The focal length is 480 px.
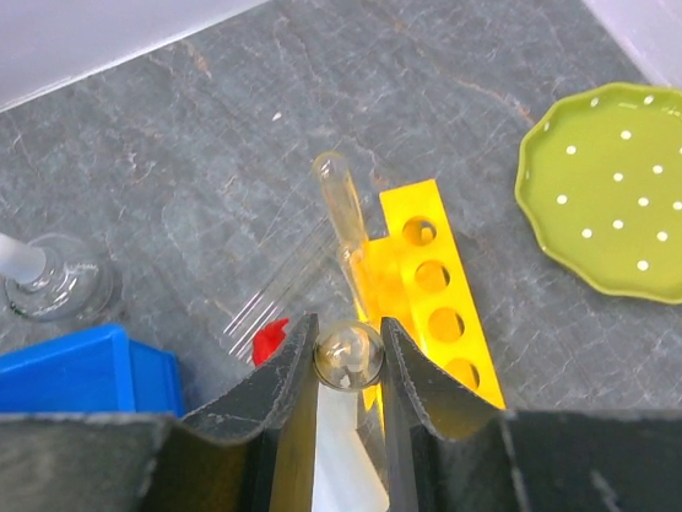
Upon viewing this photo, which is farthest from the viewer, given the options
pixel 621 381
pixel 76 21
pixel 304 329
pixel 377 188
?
pixel 76 21

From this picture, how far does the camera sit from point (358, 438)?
1.067 ft

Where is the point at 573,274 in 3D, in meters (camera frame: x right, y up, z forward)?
(0.186, -0.015, 0.375)

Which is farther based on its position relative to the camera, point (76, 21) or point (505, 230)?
point (76, 21)

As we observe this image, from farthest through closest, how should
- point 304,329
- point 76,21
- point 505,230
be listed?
1. point 76,21
2. point 505,230
3. point 304,329

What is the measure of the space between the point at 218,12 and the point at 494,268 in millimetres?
412

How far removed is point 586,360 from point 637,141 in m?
0.194

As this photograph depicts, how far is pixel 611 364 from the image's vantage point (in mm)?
347

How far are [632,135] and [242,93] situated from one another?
366 millimetres

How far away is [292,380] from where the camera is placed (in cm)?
9.4

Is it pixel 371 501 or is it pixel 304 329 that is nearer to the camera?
pixel 304 329

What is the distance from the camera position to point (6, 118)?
52.6cm

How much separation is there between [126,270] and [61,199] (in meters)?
0.112

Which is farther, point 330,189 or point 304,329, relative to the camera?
point 330,189

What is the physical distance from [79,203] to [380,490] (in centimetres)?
38.2

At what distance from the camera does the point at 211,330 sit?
403 millimetres

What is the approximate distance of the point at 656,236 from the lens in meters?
0.367

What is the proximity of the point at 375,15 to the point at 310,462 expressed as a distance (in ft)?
1.620

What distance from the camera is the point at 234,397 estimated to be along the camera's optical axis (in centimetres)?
8.6

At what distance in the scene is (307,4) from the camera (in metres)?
0.524

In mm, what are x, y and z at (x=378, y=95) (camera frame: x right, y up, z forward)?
(37, 156, 466)

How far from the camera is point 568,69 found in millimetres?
446

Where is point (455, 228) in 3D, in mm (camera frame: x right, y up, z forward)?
(97, 23, 404)
